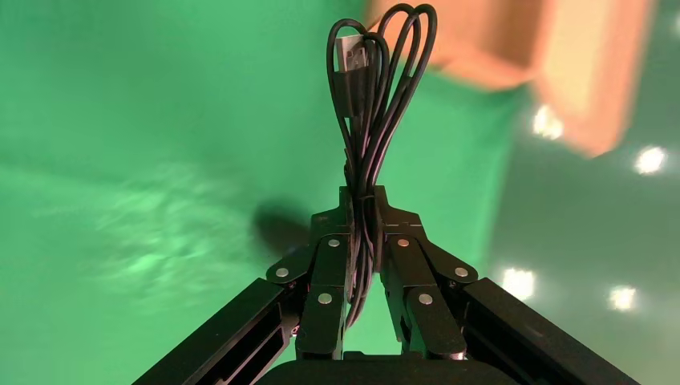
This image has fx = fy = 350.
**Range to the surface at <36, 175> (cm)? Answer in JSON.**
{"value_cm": 28}

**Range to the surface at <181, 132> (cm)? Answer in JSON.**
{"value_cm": 31}

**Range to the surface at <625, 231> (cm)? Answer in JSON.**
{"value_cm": 52}

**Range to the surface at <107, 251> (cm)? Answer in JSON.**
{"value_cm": 30}

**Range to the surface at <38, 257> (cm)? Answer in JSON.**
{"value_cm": 28}

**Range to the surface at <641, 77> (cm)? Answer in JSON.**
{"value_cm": 50}

